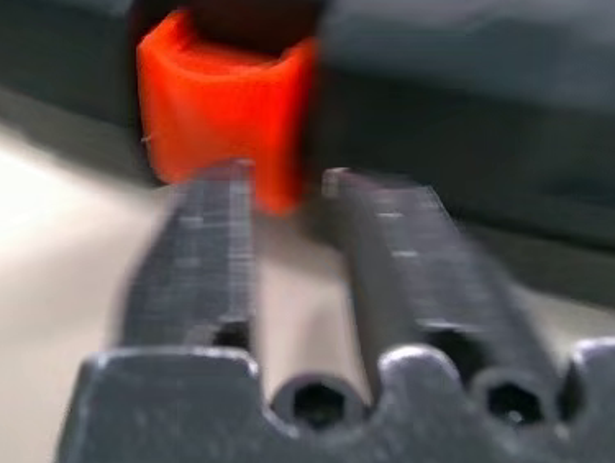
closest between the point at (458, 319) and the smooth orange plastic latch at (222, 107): the point at (458, 319)
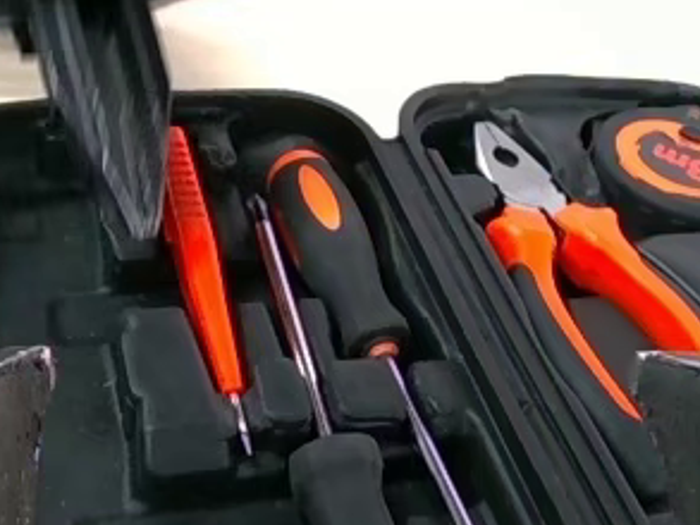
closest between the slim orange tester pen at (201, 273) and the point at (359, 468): the point at (359, 468)
